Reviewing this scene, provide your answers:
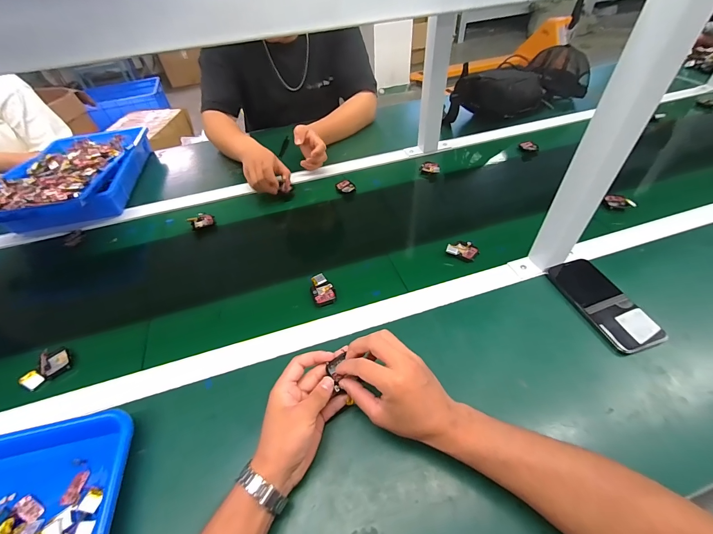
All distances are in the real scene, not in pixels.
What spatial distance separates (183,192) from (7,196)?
0.333 metres

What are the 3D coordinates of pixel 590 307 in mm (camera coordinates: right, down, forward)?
(338, 59, 470)

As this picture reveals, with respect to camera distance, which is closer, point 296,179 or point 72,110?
point 296,179

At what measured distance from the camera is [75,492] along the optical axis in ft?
1.151

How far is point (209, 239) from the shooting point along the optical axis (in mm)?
694

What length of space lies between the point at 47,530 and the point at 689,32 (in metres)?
0.778

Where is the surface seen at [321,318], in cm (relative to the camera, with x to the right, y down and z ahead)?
(-5.6, 8.1, 51.0)

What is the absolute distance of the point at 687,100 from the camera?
981 millimetres

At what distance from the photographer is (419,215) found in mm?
955

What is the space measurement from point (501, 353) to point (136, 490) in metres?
0.463

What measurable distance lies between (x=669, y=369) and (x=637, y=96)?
1.089ft

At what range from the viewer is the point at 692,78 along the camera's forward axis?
3.238ft

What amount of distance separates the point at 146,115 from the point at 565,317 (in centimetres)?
263.5

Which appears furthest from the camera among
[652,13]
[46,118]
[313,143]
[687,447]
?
[46,118]

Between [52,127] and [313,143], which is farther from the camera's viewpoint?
[52,127]

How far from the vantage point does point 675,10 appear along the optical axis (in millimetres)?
291

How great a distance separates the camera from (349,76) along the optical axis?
0.890 meters

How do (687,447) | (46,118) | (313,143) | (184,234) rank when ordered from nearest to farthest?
(687,447), (184,234), (313,143), (46,118)

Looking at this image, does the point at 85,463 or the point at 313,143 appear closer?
the point at 85,463

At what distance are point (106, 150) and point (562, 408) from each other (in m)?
0.987

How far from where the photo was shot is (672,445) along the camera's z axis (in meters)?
0.358

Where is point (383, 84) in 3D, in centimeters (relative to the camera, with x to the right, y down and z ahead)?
(21.7, -145.8, 259.0)

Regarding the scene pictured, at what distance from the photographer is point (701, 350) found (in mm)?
425
